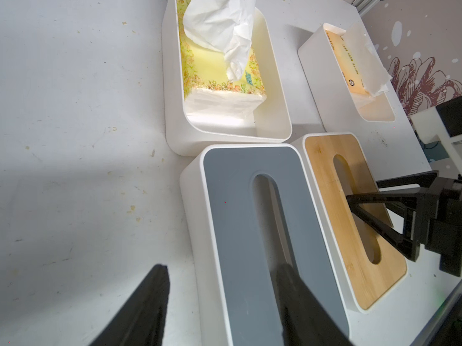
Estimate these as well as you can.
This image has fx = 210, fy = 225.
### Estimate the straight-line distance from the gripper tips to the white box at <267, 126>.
19.7 centimetres, roughly.

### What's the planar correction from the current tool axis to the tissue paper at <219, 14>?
Aligning the claw with the tissue paper at <219, 14> in the tool frame takes 0.6 centimetres left and 10.9 centimetres up.

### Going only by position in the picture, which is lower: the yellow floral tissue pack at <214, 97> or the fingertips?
In the picture, the fingertips appear lower than the yellow floral tissue pack at <214, 97>.

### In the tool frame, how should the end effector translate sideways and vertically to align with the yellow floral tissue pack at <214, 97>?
To center the yellow floral tissue pack at <214, 97> on the tool axis, the gripper moves 1.0 centimetres left and 3.7 centimetres up.

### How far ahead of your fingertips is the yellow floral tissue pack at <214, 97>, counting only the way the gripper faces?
The yellow floral tissue pack at <214, 97> is 15.6 centimetres ahead.

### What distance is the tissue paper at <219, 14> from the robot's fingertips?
Estimated at 22.6 centimetres.

